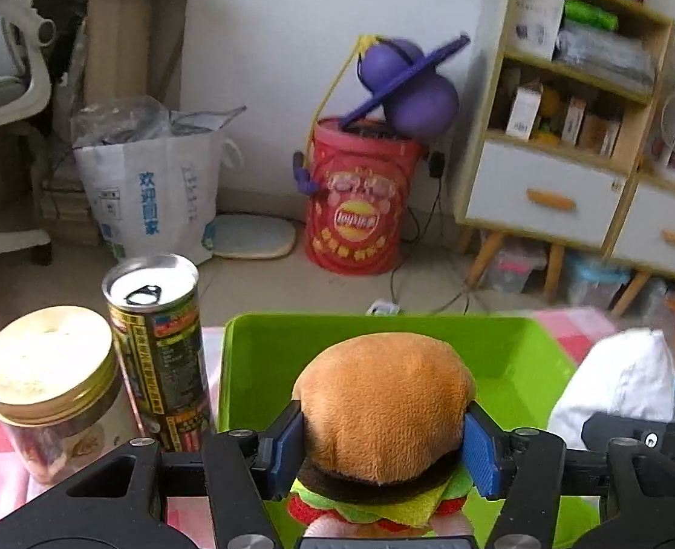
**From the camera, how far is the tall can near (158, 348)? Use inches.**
Close to 8.8 in.

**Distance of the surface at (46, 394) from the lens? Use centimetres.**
It's about 17.8 cm away.

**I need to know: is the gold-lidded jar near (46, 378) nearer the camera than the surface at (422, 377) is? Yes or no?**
No.

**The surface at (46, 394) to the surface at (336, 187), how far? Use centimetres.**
I get 89.5 cm.

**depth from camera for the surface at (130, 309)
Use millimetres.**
That's 210 mm.

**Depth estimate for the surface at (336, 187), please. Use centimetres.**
Roughly 102.5 cm.

